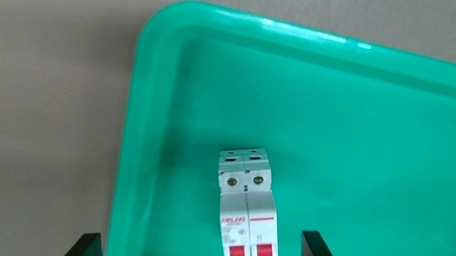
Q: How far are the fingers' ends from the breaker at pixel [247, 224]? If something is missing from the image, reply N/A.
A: Close to 2 inches.
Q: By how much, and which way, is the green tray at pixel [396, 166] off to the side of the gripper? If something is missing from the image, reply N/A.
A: It comes to 6 inches right.
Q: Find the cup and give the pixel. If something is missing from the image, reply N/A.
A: N/A
